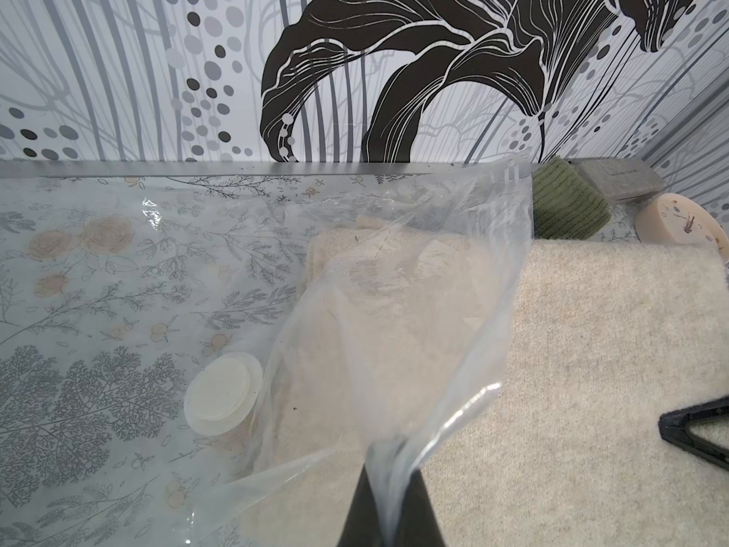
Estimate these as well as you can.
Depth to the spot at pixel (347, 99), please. 14.3 in
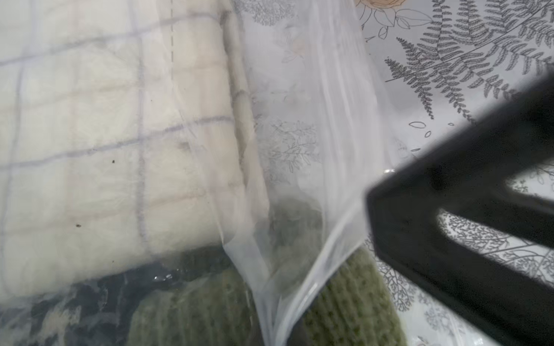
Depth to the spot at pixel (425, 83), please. 6.5 in
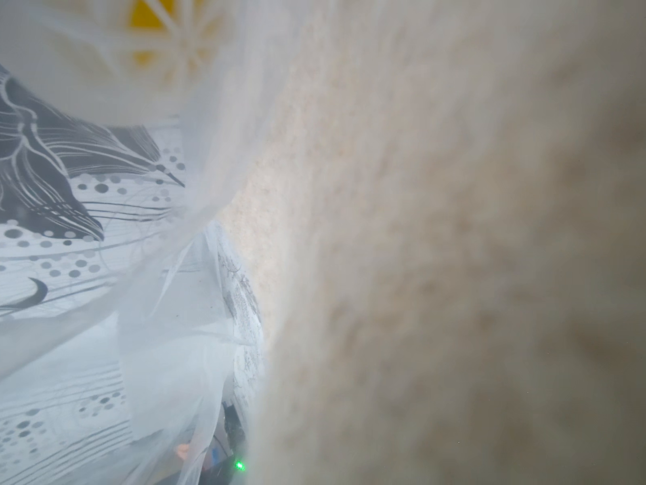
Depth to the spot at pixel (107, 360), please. 22.8 in
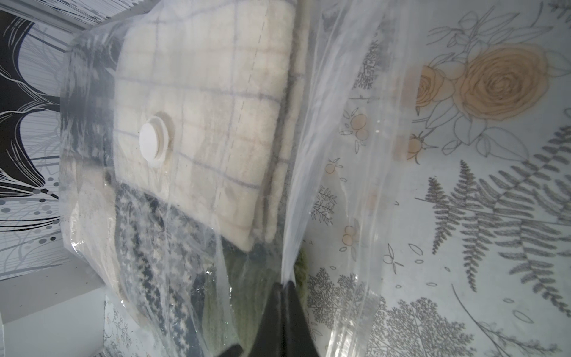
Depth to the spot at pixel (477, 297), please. 5.0 in
